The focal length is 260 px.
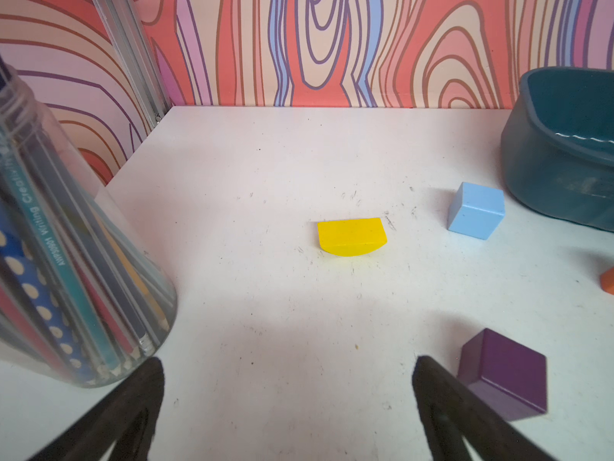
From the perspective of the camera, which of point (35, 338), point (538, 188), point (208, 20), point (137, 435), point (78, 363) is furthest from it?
point (208, 20)

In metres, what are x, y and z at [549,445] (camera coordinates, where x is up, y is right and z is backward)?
(-0.106, 0.127, -0.147)

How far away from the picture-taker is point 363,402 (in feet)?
0.509

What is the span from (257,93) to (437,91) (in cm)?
27.4

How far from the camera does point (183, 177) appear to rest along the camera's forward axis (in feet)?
0.922

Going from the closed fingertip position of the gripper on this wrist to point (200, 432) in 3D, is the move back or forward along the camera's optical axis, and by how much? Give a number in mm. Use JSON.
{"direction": "forward", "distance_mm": 47}

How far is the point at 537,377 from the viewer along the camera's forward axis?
0.461 ft

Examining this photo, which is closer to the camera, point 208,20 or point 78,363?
point 78,363

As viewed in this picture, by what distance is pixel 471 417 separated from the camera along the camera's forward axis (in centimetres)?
7.2

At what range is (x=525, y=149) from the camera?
0.230 m

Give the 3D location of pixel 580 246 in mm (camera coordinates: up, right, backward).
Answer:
(-12, 218, -224)

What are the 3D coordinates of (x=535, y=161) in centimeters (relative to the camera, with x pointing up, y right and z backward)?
(5.2, 18.3, -22.2)

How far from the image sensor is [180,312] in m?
0.185

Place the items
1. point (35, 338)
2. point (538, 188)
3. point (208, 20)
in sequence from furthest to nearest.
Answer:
point (208, 20), point (538, 188), point (35, 338)

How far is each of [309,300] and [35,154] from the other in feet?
0.543

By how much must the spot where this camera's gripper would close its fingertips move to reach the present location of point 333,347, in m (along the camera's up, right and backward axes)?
(-0.023, 0.024, -0.078)

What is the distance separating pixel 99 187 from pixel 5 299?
0.060 m

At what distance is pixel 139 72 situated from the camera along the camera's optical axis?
378 mm

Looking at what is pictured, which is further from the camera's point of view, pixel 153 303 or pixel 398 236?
pixel 398 236

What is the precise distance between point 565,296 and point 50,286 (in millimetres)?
310

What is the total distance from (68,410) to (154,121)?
412 millimetres

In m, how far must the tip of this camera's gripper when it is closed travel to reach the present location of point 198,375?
0.097

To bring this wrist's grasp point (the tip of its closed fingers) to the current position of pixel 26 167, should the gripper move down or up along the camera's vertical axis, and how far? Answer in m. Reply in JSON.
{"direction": "up", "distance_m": 0.071}

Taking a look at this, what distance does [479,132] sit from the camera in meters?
0.331

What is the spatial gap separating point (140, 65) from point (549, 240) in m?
0.534

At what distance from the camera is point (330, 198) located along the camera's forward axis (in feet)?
0.850

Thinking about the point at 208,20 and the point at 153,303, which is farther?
the point at 208,20
